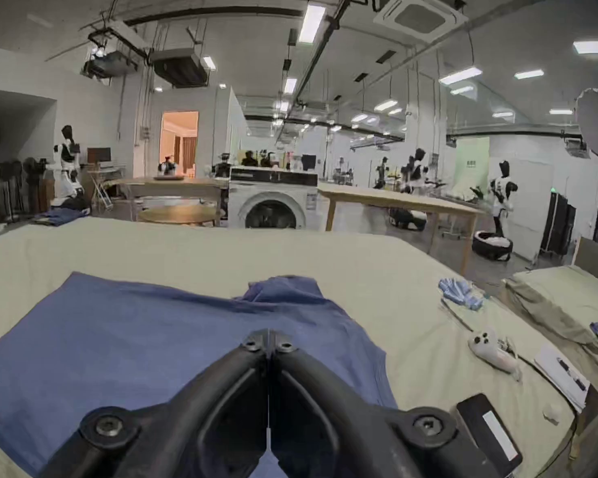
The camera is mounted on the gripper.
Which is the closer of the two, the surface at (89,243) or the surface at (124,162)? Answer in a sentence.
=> The closer one is the surface at (89,243).
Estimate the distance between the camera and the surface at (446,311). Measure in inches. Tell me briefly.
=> Approximately 20 inches.
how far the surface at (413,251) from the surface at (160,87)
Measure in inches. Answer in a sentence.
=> It's about 289 inches.
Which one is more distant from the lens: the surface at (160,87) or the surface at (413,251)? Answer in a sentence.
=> The surface at (160,87) lies farther out.
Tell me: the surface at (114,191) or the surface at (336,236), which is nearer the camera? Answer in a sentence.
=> It looks like the surface at (336,236) is nearer.
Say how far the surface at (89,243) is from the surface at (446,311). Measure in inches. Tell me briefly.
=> Straight line: 45 inches.
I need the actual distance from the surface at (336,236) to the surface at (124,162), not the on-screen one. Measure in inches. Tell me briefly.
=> Roughly 240 inches.
